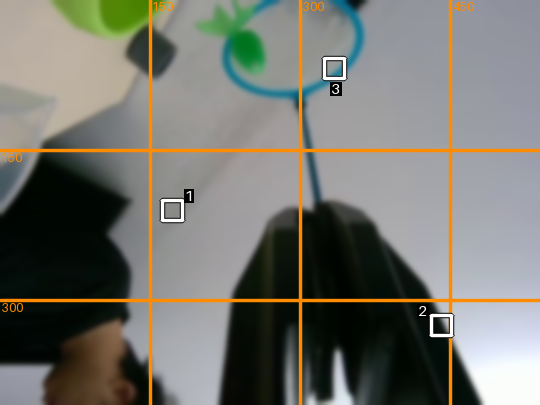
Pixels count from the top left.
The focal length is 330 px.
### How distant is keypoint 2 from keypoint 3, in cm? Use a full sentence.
The estimated distance from keypoint 2 to keypoint 3 is 13.7 cm.

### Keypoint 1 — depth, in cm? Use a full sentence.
Measured from the camera, keypoint 1 is 84.3 cm away.

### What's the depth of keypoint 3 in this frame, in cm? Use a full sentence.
Keypoint 3 lies at roughly 16.4 cm from the camera.

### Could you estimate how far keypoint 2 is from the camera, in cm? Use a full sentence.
Relative to the camera, keypoint 2 sits at a depth of 6.0 cm.

